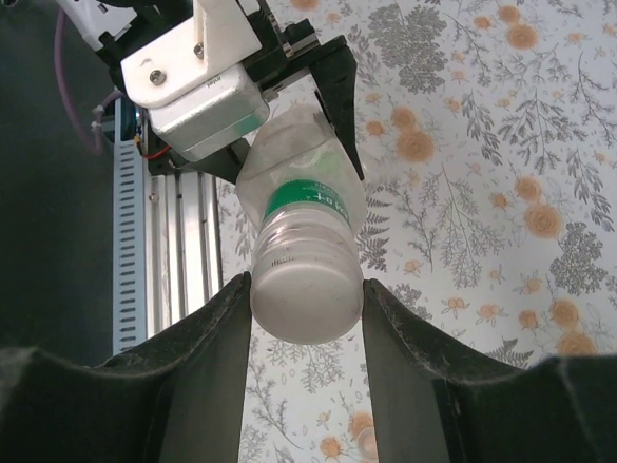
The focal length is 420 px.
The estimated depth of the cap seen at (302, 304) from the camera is 5.4 in.
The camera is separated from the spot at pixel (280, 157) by 8.4 in.
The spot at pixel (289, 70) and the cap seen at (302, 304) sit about 4.9 in from each other.
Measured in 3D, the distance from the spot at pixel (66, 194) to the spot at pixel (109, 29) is 9.3 in.
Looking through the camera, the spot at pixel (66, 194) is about 21.4 in away.
